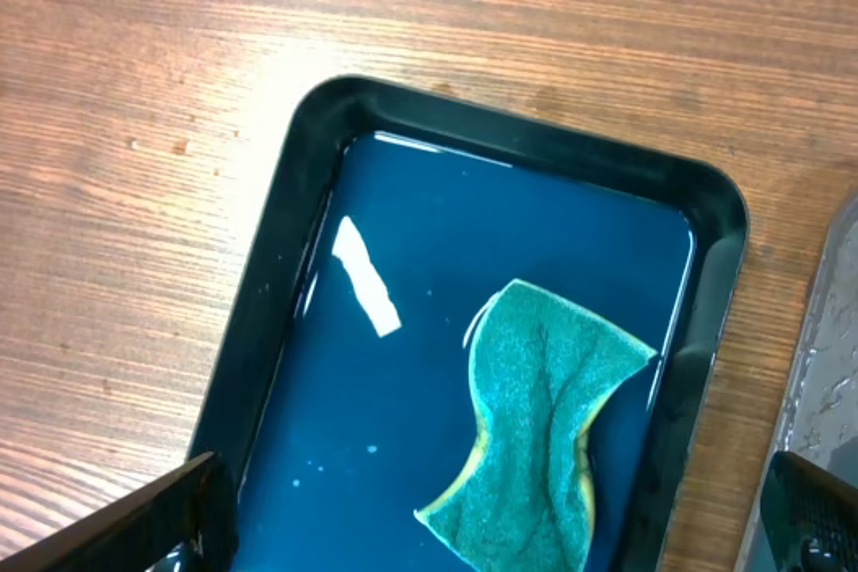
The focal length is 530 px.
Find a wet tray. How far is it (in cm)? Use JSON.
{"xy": [446, 204], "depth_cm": 24.7}
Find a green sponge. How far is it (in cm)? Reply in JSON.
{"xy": [552, 356], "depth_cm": 20.9}
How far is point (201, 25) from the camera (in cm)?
26.5
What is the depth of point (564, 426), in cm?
20.9
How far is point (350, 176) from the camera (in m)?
0.25
